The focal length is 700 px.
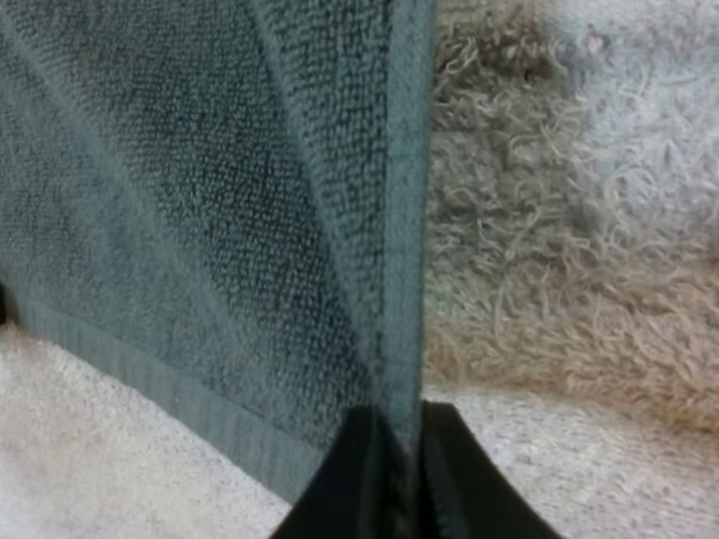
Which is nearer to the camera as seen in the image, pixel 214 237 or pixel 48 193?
pixel 214 237

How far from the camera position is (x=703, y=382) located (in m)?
0.136

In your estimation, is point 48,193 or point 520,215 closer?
point 520,215

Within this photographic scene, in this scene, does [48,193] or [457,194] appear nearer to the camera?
[457,194]

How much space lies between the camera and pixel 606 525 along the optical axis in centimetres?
15.4

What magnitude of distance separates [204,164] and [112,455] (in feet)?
0.520

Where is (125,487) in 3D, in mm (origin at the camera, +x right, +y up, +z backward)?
(-87, -81, -264)

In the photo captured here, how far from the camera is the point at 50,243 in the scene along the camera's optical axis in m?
0.206

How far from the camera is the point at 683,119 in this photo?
0.419 feet

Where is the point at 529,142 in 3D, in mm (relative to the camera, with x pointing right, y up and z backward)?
(35, 26, -145)

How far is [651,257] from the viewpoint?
13.6cm

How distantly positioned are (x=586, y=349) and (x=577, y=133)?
45 millimetres

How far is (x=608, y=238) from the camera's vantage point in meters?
0.140

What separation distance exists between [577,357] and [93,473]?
0.669 feet

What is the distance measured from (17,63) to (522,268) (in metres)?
0.137

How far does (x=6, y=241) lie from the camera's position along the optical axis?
0.221m

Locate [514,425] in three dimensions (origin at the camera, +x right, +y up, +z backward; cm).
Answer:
(3.6, -3.6, -16.2)

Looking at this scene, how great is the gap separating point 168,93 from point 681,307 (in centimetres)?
11.2

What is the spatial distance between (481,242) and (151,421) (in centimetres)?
14.6

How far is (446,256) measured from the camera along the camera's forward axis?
0.162 m

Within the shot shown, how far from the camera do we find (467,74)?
14.9cm
